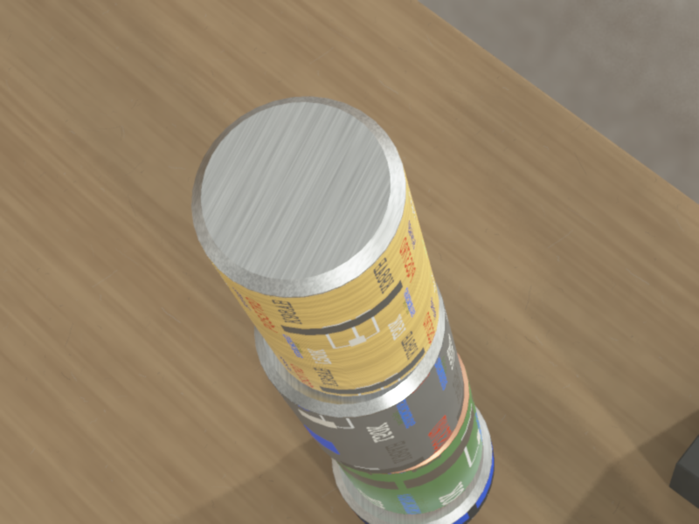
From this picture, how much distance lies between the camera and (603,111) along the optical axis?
1.464 metres

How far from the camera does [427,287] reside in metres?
0.488

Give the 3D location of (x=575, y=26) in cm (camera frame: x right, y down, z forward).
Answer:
(21.7, -22.6, 135.2)

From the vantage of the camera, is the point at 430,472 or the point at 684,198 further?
the point at 684,198

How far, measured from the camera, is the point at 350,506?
2.419 feet

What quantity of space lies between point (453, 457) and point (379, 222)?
0.260 meters

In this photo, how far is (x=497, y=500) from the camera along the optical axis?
75.8 cm

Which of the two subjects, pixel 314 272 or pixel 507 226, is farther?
pixel 507 226

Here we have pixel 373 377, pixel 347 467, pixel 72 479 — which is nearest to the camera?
pixel 373 377

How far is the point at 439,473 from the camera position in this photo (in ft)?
2.155

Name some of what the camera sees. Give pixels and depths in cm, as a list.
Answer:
- can [320,243]: 41.5 cm

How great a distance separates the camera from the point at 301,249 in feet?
1.363

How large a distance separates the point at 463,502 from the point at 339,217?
0.343 m

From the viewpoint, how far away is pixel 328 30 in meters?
0.875

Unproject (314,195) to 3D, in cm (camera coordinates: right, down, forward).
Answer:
(-1.0, -2.0, 42.1)

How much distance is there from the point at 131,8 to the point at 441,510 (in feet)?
1.274

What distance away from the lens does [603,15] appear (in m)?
1.289

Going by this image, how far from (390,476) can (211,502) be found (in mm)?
179
